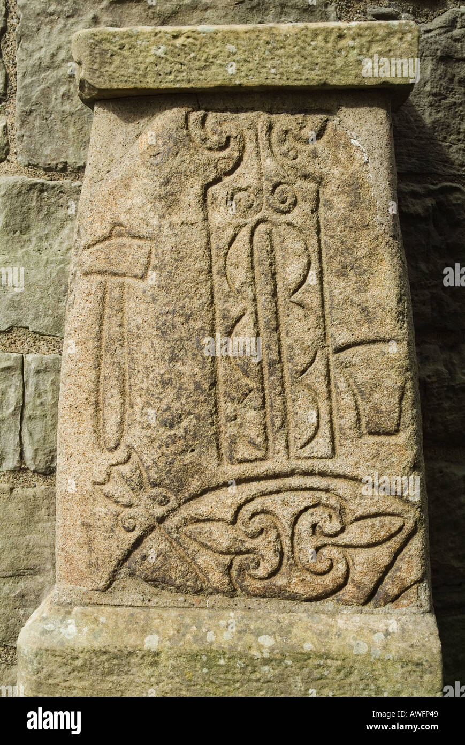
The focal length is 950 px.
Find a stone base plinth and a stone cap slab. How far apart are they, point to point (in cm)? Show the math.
Stone base plinth: at (226, 653), depth: about 152.3 cm
Stone cap slab: at (245, 57), depth: about 154.4 cm
Difference in the image plane: about 96.6 cm
Depth difference = 154.4 - 152.3 = 2.1 cm
Straight-line distance = sqrt(difference in the image plane^2 + depth difference^2) = sqrt(96.6^2 + 2.1^2) = 96.6 cm
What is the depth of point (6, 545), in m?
1.849
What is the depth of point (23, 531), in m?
1.851
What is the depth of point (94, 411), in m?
1.583
